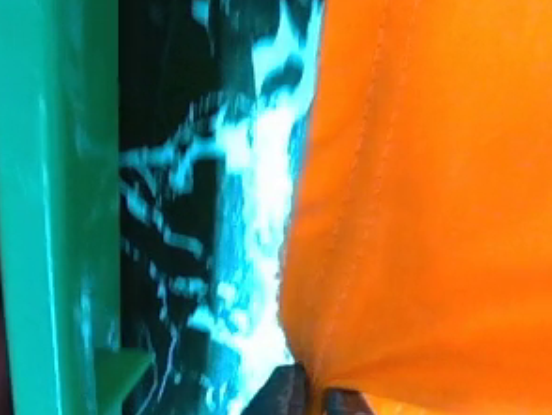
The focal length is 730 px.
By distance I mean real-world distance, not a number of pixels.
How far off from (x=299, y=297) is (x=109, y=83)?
0.203 feet

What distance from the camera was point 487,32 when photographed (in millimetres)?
155

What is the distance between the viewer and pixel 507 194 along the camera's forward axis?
16.0cm

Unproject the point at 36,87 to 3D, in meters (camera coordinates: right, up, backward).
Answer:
(-0.036, 0.018, -0.114)

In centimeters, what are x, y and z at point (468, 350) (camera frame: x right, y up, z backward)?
(4.5, -3.3, -16.6)

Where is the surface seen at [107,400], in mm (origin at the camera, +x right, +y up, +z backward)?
(-36, -42, -157)

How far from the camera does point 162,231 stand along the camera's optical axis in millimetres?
184

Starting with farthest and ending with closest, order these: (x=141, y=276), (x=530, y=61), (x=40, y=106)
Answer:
(x=141, y=276)
(x=530, y=61)
(x=40, y=106)

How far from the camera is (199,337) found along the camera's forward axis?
0.625 feet

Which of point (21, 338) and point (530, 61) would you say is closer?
point (21, 338)

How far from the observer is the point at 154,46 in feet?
0.57

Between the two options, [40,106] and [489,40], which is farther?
[489,40]

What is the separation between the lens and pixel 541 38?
153 mm

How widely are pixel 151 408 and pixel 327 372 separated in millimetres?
62

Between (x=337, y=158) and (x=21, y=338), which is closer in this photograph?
(x=21, y=338)

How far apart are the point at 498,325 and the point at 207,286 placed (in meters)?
0.07

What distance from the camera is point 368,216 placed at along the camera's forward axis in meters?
0.16

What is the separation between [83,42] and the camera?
0.14m

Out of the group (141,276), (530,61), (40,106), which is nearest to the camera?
(40,106)

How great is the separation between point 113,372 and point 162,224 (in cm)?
3.9

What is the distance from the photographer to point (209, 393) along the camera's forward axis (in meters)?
0.20
